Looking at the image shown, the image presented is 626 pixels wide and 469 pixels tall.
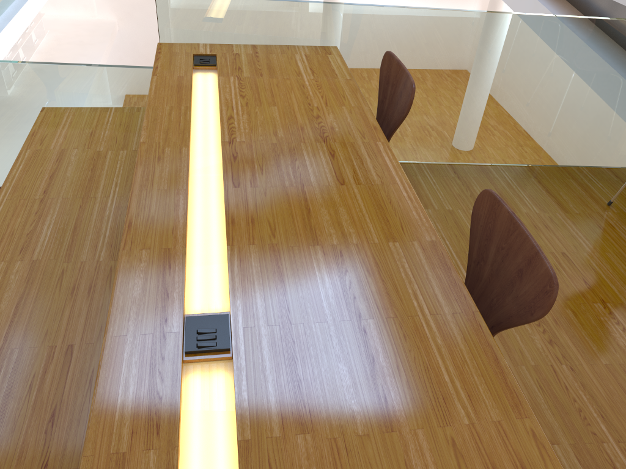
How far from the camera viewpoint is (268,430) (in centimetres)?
89

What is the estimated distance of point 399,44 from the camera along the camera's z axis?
7.95ft

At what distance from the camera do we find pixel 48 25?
1148cm

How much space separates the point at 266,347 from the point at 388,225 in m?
0.49

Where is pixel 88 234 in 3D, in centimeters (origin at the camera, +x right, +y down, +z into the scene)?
(-72, 0, 173)

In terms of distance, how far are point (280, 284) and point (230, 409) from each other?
0.31m

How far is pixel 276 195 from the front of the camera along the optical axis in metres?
1.43

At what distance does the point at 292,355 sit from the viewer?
40.1 inches

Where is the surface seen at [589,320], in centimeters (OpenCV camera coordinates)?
(102, 32, 201)

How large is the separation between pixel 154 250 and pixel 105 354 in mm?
297

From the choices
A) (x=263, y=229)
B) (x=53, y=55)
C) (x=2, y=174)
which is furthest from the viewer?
(x=53, y=55)

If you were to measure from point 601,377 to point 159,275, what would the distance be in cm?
149

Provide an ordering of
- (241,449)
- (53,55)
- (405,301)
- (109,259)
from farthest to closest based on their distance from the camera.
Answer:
(53,55), (109,259), (405,301), (241,449)

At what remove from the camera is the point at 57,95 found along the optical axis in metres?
2.45

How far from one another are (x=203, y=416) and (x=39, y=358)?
64 cm

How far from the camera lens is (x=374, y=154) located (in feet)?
5.39

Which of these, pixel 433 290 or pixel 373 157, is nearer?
pixel 433 290

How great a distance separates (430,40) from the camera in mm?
2424

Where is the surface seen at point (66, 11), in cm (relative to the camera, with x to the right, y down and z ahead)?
(-543, -492, 1197)

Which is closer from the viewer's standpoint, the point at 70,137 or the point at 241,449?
the point at 241,449

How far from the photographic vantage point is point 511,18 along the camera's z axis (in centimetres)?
239

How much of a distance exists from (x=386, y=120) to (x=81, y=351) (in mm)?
1356

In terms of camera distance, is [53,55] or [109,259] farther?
[53,55]
